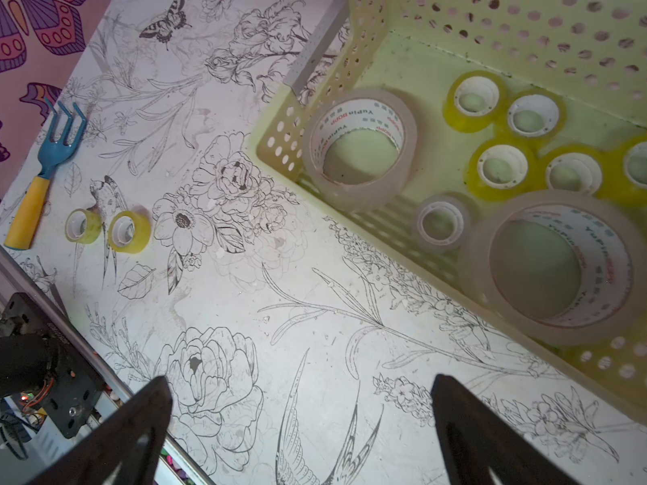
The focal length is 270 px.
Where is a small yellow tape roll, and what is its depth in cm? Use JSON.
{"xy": [477, 96], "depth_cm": 25.4}
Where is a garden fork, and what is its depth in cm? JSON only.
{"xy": [57, 152], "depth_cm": 40.3}
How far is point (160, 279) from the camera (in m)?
0.327
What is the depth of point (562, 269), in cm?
21.8
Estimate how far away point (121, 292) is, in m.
0.340
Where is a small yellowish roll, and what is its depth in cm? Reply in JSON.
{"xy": [502, 174], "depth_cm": 24.0}
